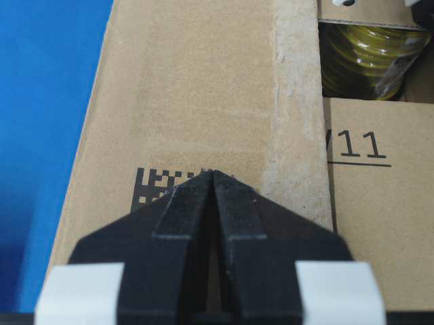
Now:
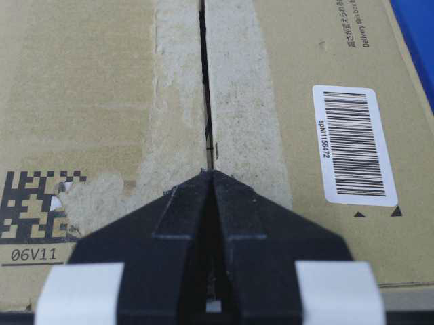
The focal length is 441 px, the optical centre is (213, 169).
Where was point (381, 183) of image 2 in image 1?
out of view
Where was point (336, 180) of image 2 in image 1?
out of view
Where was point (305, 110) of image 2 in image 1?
out of view
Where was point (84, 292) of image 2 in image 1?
on the gripper
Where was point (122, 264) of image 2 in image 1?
on the gripper
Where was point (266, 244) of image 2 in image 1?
on the gripper
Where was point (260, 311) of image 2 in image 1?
on the gripper
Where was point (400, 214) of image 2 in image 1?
out of view
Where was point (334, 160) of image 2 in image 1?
out of view
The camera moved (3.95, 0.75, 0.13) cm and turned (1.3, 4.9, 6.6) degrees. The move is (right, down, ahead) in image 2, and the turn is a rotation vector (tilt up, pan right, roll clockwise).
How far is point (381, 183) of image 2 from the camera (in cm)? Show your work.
Same point in image 1: out of view, so can't triangulate
Depth ≈ 18.1 cm
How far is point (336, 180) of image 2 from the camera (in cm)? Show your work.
Same point in image 1: out of view, so can't triangulate
Depth ≈ 18.0 cm
